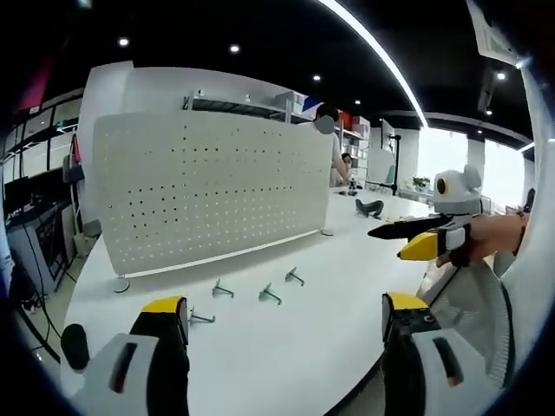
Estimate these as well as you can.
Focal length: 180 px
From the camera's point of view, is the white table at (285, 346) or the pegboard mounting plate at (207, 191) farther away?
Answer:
Of the two, the pegboard mounting plate at (207, 191) and the white table at (285, 346), the farther is the pegboard mounting plate.
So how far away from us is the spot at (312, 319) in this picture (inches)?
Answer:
The camera is separated from the spot at (312, 319) by 11.2 in.
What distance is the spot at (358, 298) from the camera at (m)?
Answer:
The z-distance from the camera to the spot at (358, 298) is 0.336 m.
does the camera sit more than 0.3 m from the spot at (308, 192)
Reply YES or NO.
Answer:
YES
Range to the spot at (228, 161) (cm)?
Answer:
Looking through the camera, the spot at (228, 161) is about 41.3 cm away.
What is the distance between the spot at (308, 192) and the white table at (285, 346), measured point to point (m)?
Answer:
The 3D distance between the spot at (308, 192) and the white table at (285, 346) comes to 0.479 m.
